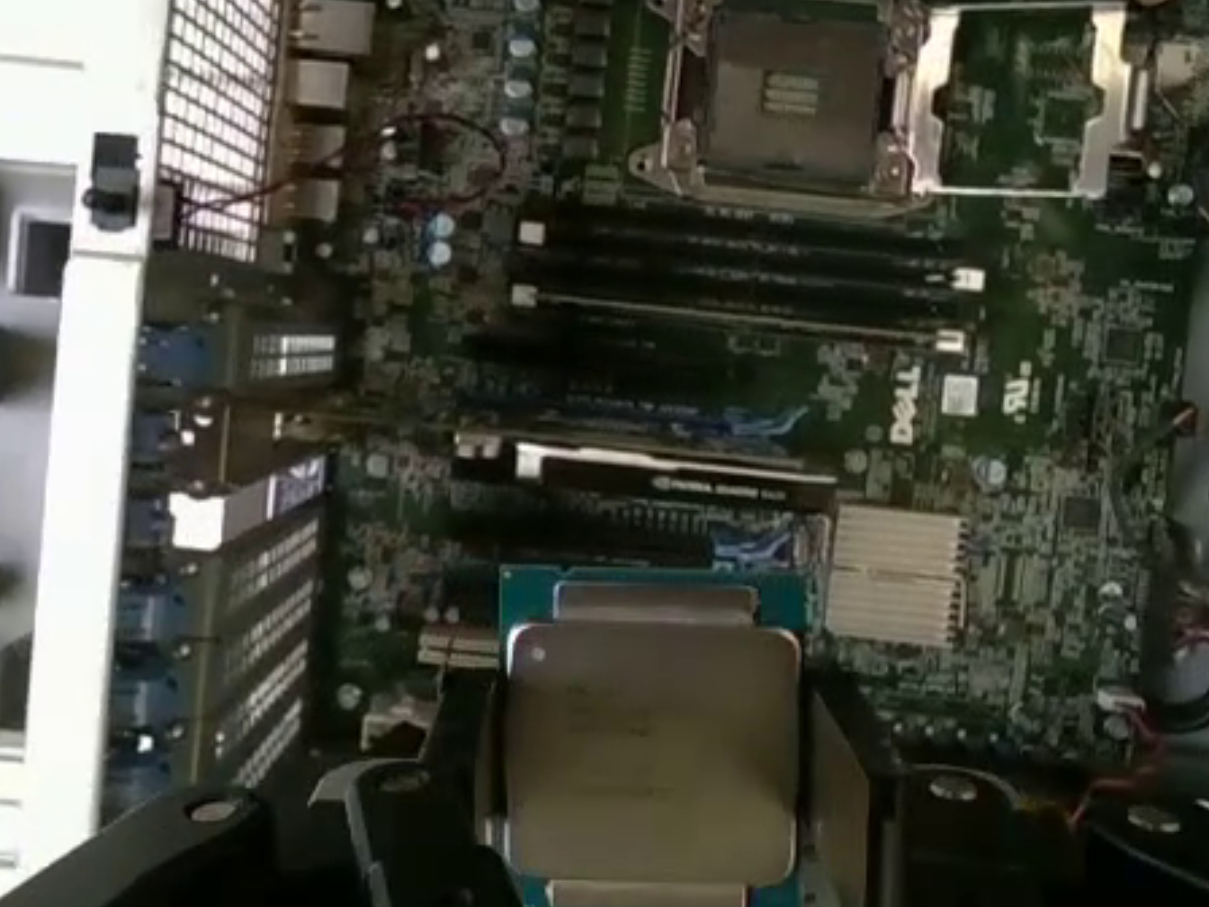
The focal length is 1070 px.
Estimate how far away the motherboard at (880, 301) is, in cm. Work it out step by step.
Actual size ≈ 29.0 cm
Edges: (334, 273), (1185, 317)
Apparent size = √((1185 - 334)² + (317 - 273)²) = 852 px
Distance from the camera = focal length · actual size / apparent size = 1070 · 29.0 / 852 = 36.4 cm
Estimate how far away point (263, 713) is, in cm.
31.6
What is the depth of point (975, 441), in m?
0.363
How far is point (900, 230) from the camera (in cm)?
35.9
